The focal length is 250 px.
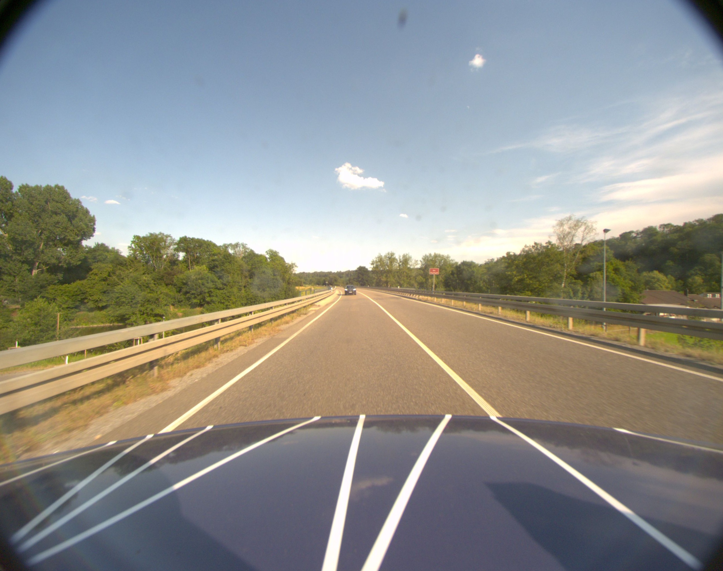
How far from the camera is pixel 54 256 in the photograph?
66.0 meters

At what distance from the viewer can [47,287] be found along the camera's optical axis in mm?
60734

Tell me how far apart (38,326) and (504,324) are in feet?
141

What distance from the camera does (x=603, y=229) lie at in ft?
134

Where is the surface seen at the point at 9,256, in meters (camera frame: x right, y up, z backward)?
(-91.14, 8.34, -65.41)

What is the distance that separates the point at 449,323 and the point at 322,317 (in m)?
6.56

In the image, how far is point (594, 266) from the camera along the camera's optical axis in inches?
1725

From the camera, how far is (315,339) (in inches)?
318

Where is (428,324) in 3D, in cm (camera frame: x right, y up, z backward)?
(247, -139, -963)

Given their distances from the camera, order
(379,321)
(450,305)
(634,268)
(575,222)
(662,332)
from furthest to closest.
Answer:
(634,268)
(575,222)
(450,305)
(379,321)
(662,332)

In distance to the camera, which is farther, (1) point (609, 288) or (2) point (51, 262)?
(2) point (51, 262)

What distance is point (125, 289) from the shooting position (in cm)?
6465

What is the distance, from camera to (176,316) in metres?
71.9

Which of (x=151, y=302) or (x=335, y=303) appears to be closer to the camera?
(x=335, y=303)

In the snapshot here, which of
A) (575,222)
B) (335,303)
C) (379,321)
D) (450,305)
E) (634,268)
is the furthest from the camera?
(634,268)

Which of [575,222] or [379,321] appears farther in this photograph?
[575,222]

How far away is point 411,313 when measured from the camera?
1333cm

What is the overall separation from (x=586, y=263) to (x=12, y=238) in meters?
124

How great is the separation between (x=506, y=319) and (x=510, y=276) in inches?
1247

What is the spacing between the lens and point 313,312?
51.4 ft

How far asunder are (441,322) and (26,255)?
102 m

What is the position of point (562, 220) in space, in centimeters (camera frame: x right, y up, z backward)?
(3597, 1223, -4581)

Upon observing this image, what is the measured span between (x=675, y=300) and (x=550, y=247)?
53.1 meters
